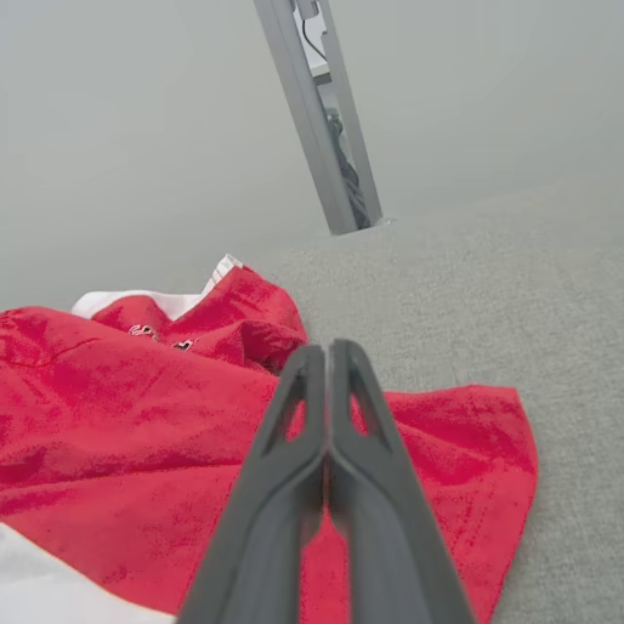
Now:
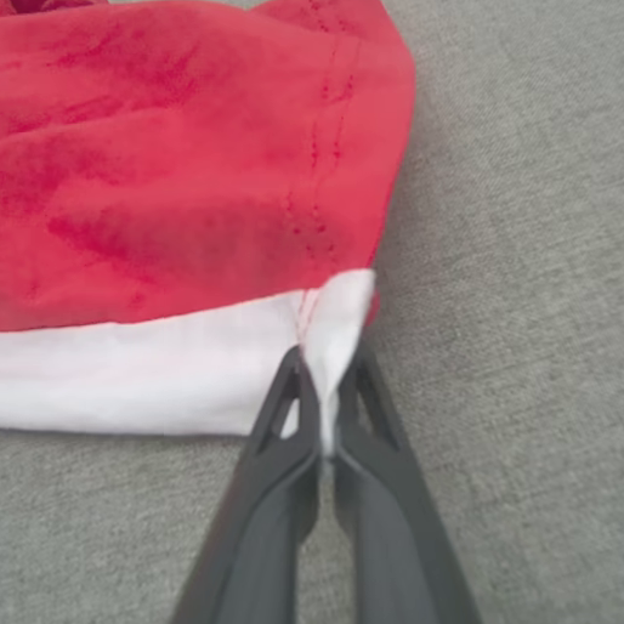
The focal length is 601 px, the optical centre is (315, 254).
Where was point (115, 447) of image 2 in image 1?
out of view
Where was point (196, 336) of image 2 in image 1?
out of view
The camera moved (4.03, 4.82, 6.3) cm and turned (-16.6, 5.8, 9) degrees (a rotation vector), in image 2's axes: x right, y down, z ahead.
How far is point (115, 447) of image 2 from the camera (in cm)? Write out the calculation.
Same point in image 1: out of view, so can't triangulate
Depth by eye ≈ 11.9 cm
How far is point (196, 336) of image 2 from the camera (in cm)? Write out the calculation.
Same point in image 1: out of view, so can't triangulate
Depth by eye ≈ 11.9 cm
